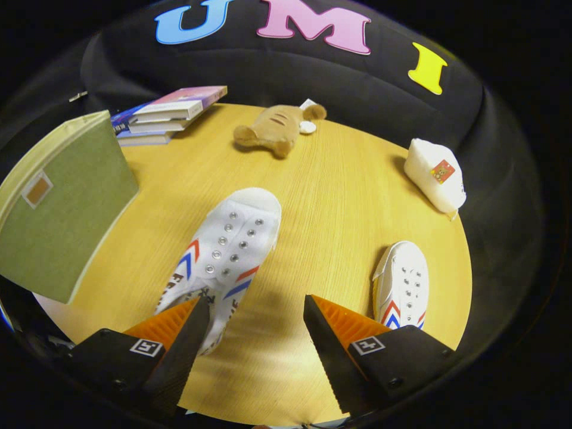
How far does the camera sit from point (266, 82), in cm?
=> approx. 51.9 centimetres
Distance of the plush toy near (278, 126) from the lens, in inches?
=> approx. 13.7 inches
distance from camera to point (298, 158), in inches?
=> approx. 14.8 inches
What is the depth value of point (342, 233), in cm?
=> approx. 26.8 centimetres
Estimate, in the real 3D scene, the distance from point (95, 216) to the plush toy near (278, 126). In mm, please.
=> approx. 364 millimetres
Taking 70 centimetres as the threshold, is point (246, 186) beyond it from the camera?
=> no
